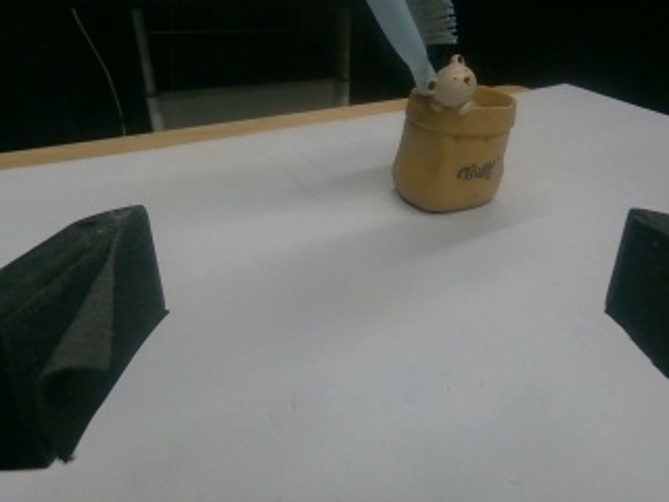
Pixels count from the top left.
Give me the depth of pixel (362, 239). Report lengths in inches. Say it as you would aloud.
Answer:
Eighteen inches
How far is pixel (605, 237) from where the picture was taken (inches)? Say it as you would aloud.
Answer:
Eighteen inches
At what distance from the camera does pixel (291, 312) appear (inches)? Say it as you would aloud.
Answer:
Fourteen inches
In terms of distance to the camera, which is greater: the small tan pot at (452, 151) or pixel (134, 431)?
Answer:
The small tan pot at (452, 151)
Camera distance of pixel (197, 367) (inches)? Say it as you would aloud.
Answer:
Twelve inches
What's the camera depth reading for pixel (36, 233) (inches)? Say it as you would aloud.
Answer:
Seventeen inches
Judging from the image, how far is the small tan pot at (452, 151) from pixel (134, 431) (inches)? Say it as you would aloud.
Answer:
Fourteen inches
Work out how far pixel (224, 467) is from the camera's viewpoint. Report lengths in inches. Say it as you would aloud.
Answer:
Ten inches
